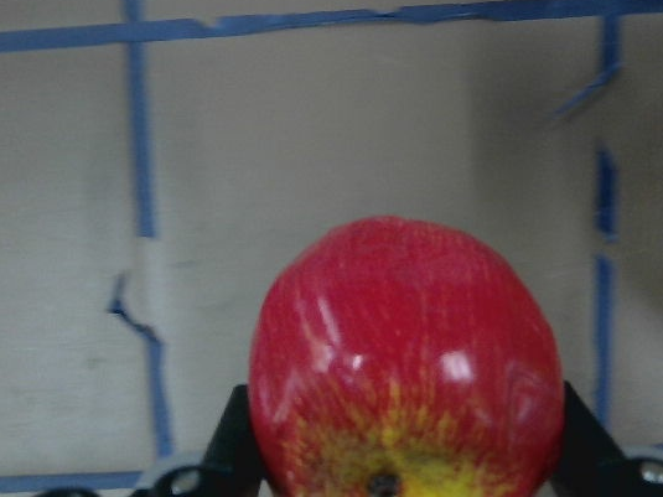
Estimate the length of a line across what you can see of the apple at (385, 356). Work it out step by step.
Real size ≈ 6.7 cm
Edge pixels: (250, 356), (557, 356)
Apparent size = 557 - 250 = 307 px
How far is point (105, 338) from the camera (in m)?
0.308
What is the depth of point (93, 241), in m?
0.301
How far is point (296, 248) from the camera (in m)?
0.301
